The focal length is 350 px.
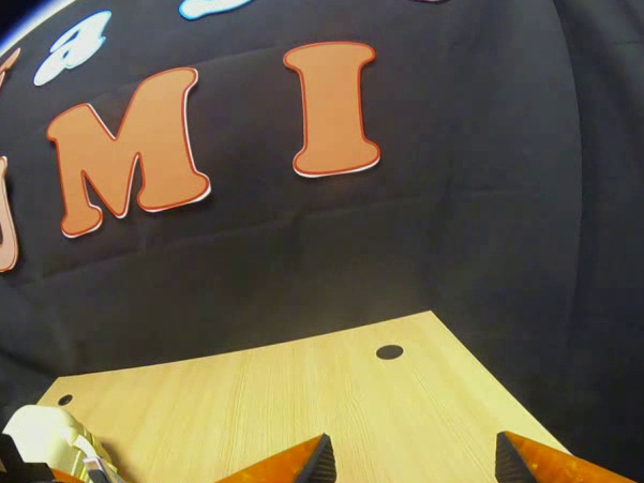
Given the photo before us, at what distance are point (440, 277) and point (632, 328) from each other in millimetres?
453

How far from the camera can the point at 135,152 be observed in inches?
22.31

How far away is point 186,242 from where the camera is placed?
644 mm

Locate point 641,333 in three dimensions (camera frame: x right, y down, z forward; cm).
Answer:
(61.7, 18.5, 43.5)

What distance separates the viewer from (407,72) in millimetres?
584

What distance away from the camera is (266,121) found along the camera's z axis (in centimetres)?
59.0

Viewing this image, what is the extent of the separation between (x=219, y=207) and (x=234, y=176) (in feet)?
0.230

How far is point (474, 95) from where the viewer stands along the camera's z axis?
60.5 cm

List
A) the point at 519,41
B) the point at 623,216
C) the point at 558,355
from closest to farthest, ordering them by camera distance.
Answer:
1. the point at 623,216
2. the point at 519,41
3. the point at 558,355

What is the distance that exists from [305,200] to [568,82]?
0.629m

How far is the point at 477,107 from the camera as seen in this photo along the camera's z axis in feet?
2.009

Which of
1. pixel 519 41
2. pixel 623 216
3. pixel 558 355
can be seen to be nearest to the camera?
pixel 623 216

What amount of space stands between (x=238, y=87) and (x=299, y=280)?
0.446 metres

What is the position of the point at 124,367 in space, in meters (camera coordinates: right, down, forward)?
(-0.526, 0.324, 0.721)

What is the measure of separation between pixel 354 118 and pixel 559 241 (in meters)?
0.535

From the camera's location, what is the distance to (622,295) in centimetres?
48.7

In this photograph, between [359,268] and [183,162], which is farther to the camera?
[359,268]

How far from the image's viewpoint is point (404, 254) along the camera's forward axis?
0.708m

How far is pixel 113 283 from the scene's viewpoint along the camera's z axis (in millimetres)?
650

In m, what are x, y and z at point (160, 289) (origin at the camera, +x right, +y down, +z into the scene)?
(-0.348, 0.099, 0.669)

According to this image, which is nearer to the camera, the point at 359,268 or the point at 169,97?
the point at 169,97

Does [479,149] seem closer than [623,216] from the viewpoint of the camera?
No

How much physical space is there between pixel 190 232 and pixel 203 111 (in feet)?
0.841
